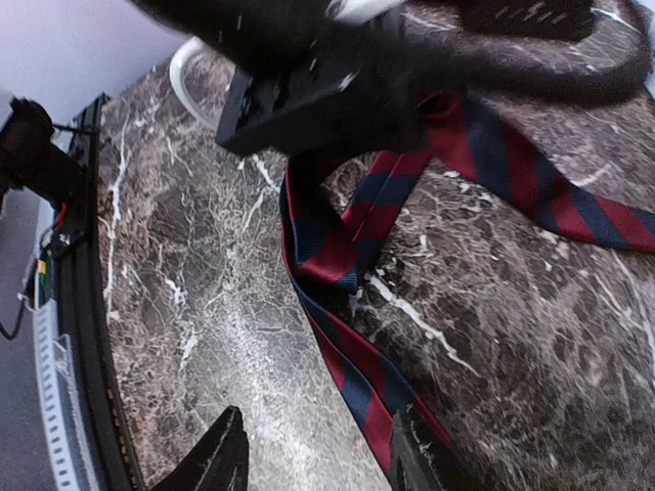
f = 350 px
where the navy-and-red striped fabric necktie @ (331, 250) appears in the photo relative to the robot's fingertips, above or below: above
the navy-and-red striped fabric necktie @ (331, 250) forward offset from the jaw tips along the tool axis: 5.0 in
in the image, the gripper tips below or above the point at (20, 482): above
